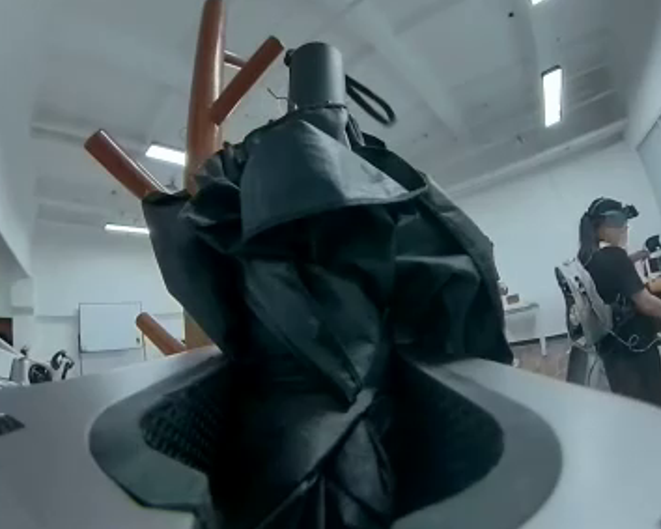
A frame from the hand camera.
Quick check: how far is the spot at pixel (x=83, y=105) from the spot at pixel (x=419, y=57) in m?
approx 4.30 m

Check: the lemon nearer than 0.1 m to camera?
This image doesn't seem to have a lemon in it.

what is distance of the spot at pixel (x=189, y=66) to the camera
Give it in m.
I'd estimate 2.33 m.

